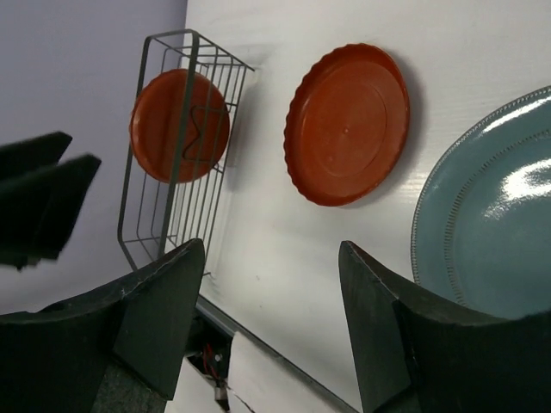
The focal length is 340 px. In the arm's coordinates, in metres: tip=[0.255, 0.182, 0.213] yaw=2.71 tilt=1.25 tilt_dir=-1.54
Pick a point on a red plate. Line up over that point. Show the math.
Red plate: at (347, 125)
Going straight down, the gripper lands at: (471, 251)
Error right in the picture ≈ -0.120 m
Error up in the picture ≈ 0.138 m
Picture right, in the arm's axes = (cos(yaw), sin(yaw)) = (cos(2.71), sin(2.71)) = (-0.908, 0.418)
Picture up, in the arm's axes = (-sin(yaw), cos(yaw)) = (-0.418, -0.908)
Move = error right · picture right + error up · picture up = -0.120 · (-0.908, 0.418) + 0.138 · (-0.418, -0.908) = (0.051, -0.175) m
New position = tip + move = (0.255, 0.182) + (0.051, -0.175) = (0.306, 0.007) m
Distance to move = √(0.051² + (-0.175)²) = 0.182 m
Lined up already (within 0.02 m)? 0.182 ≥ 0.02, so no
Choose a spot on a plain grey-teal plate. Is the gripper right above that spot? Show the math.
Plain grey-teal plate: at (480, 232)
Going straight down, the gripper lands at: (471, 251)
Error right in the picture ≈ 0.008 m
Error up in the picture ≈ 0.014 m
Picture right, in the arm's axes = (cos(yaw), sin(yaw)) = (cos(2.71), sin(2.71)) = (-0.908, 0.418)
Picture up, in the arm's axes = (-sin(yaw), cos(yaw)) = (-0.418, -0.908)
Move = error right · picture right + error up · picture up = 0.008 · (-0.908, 0.418) + 0.014 · (-0.418, -0.908) = (-0.013, -0.009) m
New position = tip + move = (0.255, 0.182) + (-0.013, -0.009) = (0.242, 0.173) m
Distance to move = √((-0.013)² + (-0.009)²) = 0.016 m
Lined up (within 0.02 m)? 0.016 < 0.02, so yes
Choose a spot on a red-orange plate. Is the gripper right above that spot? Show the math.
Red-orange plate: at (157, 109)
Going straight down, the gripper lands at: (471, 251)
Error right in the picture ≈ -0.316 m
Error up in the picture ≈ 0.186 m
Picture right, in the arm's axes = (cos(yaw), sin(yaw)) = (cos(2.71), sin(2.71)) = (-0.908, 0.418)
Picture up, in the arm's axes = (-sin(yaw), cos(yaw)) = (-0.418, -0.908)
Move = error right · picture right + error up · picture up = -0.316 · (-0.908, 0.418) + 0.186 · (-0.418, -0.908) = (0.209, -0.301) m
New position = tip + move = (0.255, 0.182) + (0.209, -0.301) = (0.464, -0.119) m
Distance to move = √(0.209² + (-0.301)²) = 0.366 m
Lined up (within 0.02 m)? 0.366 ≥ 0.02, so no
